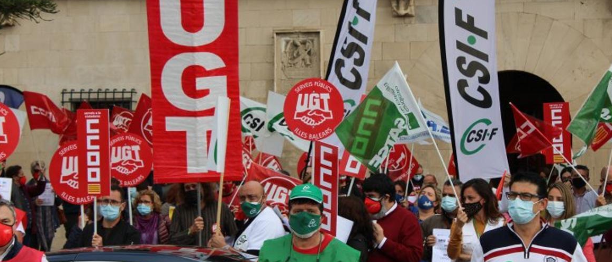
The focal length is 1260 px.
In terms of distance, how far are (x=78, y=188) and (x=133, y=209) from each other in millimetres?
2101

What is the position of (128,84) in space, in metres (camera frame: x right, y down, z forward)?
(-3.21, -0.84, 22.74)

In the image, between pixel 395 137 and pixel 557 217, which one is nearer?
pixel 557 217

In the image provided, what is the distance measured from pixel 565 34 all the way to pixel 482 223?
13358 millimetres

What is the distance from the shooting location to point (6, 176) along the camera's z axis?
17.8m

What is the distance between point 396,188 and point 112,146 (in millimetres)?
3765

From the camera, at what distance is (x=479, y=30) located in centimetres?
1212

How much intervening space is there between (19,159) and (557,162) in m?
11.4

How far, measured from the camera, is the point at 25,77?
23.1 metres

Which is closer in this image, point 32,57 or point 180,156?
point 180,156

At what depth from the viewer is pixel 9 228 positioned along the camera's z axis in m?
6.99

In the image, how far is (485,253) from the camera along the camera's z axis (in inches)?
265

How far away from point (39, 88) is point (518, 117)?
10.2 metres

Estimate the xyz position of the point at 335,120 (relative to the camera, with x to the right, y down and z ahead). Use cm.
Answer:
(28, -10, 1190)

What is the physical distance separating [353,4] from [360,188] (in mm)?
3437

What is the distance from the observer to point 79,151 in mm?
11824

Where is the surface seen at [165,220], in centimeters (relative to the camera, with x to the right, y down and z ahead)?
(-146, 93, 1306)

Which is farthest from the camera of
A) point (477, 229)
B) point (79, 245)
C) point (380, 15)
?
point (380, 15)

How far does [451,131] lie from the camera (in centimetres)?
1189

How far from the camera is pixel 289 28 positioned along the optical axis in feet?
73.1

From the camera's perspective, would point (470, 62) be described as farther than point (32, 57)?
No

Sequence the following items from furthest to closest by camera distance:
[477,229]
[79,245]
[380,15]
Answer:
[380,15] > [79,245] > [477,229]

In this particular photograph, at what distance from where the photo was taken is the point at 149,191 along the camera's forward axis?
13.0m
